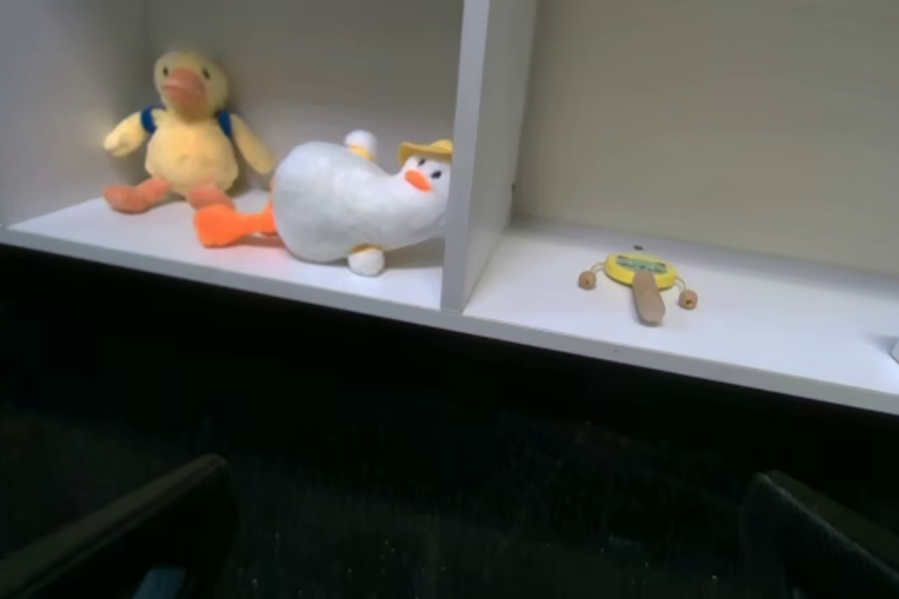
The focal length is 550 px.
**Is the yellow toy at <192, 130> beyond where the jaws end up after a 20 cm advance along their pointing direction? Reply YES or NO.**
YES

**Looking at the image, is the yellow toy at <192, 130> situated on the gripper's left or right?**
left

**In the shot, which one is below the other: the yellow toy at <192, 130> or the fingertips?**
the fingertips

